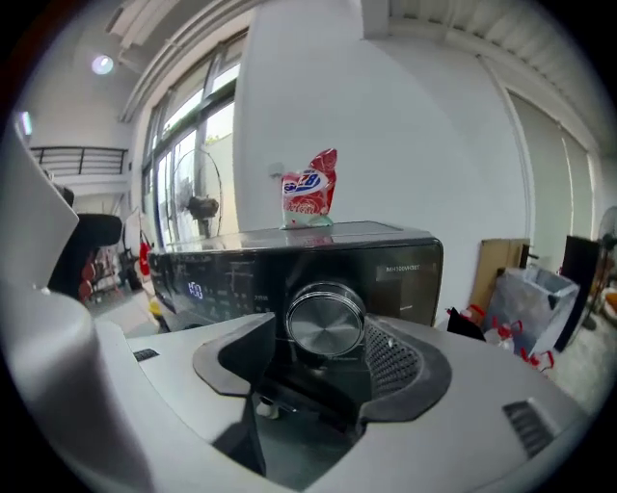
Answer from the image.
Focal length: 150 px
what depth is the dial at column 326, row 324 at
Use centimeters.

Roughly 10.5 cm.

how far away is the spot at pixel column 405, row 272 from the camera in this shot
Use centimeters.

Roughly 10.8 cm.

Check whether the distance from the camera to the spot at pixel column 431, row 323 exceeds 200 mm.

No.

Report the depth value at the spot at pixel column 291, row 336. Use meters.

Roughly 0.118 m.

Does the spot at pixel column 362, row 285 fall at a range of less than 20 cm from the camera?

Yes.

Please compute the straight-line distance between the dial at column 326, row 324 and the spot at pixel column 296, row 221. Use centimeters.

Roughly 34.4 cm.

